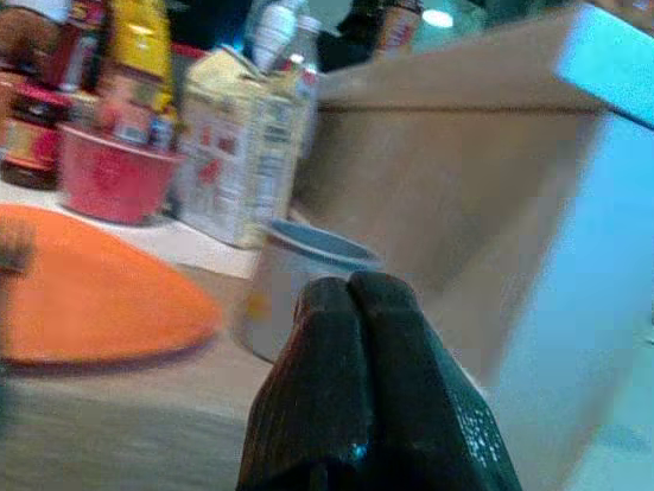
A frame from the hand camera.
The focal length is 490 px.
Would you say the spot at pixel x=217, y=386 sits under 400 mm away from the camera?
yes
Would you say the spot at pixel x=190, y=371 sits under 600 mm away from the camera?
yes
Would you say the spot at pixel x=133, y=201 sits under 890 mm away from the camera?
yes
